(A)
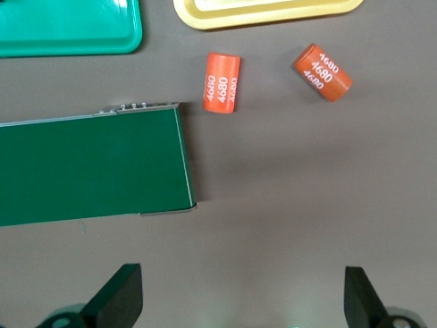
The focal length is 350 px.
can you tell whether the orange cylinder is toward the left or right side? Right.
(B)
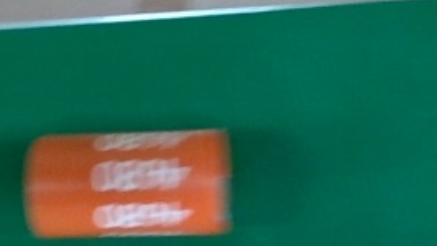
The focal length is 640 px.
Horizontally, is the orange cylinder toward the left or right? Left.
